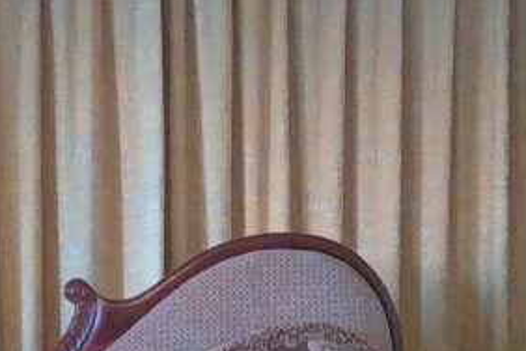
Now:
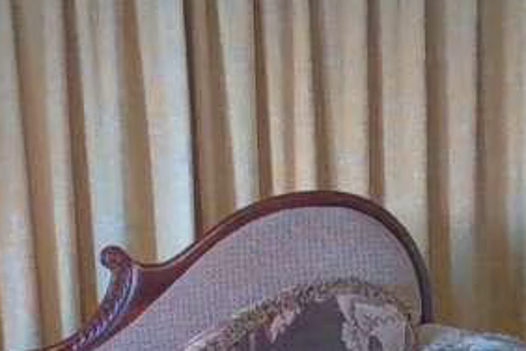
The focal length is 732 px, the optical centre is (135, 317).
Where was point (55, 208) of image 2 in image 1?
[20, 238]
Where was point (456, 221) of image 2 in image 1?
[426, 272]
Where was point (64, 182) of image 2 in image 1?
[31, 212]
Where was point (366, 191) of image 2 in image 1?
[339, 237]
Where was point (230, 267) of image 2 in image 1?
[198, 307]
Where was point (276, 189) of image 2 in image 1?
[249, 230]
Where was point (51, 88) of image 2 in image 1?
[23, 116]
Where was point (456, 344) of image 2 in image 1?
out of view
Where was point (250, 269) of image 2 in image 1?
[219, 310]
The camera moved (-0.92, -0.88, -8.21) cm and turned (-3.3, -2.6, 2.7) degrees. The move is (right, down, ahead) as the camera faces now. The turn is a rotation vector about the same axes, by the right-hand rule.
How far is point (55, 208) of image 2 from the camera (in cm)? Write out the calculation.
In image 1: (20, 238)
Lens distortion: small
Without the rotation = (20, 238) rotated by (3.3, 2.6, -2.7) degrees = (48, 200)
Parallax in y = 200 - 208 = -8 px, too small to triangulate
Depth ≈ 244.7 cm
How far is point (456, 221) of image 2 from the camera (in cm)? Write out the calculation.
In image 1: (426, 272)
Lens distortion: small
Without the rotation = (426, 272) rotated by (3.3, 2.6, -2.7) degrees = (464, 213)
Parallax in x = 464 - 456 = 8 px, too small to triangulate
Depth ≈ 244.0 cm
